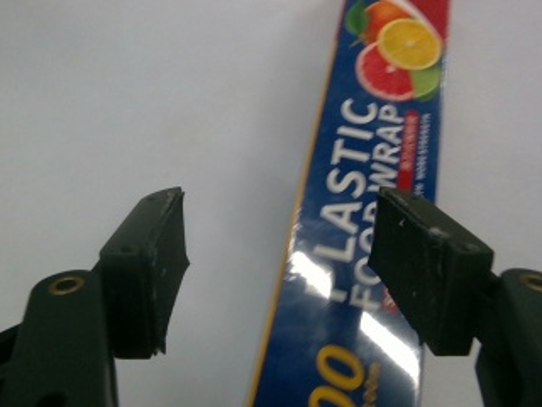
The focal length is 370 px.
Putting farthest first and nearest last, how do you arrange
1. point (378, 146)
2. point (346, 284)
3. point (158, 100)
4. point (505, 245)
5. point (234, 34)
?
1. point (234, 34)
2. point (158, 100)
3. point (505, 245)
4. point (378, 146)
5. point (346, 284)

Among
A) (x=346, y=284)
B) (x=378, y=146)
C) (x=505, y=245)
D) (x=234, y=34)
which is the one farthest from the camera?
(x=234, y=34)

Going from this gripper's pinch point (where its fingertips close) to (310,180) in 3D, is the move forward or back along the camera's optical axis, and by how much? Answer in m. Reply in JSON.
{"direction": "forward", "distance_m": 0.042}

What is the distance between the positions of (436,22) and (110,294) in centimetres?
20.5

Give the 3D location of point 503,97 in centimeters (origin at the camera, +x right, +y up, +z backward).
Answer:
(14.0, 6.4, -22.4)

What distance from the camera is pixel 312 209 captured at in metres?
0.149

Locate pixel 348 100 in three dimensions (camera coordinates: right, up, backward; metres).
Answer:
(0.036, 0.048, -0.172)

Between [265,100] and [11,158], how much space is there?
152 millimetres

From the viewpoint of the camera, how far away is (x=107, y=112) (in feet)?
0.718

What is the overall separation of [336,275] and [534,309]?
0.078m

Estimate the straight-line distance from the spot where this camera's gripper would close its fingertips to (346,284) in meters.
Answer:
0.037

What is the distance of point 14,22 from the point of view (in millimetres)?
248

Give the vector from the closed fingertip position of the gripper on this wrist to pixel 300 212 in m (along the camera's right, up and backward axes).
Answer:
(0.007, 0.003, -0.036)

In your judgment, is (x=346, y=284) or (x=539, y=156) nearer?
(x=346, y=284)

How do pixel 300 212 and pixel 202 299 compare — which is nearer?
pixel 300 212

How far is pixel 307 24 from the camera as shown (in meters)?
0.250

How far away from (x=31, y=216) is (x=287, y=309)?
150 millimetres

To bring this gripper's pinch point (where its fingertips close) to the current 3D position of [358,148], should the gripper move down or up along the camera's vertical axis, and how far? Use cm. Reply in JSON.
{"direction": "up", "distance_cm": 3.0}

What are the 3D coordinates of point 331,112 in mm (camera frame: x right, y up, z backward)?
(27, 41, -169)

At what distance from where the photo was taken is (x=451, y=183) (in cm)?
20.2

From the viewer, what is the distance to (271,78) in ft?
0.758

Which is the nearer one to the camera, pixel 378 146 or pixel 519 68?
pixel 378 146

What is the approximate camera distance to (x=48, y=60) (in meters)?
0.235

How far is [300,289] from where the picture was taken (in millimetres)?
135

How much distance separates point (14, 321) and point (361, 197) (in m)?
0.171

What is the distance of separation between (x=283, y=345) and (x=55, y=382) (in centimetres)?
9.0

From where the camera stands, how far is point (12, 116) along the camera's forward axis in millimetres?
217
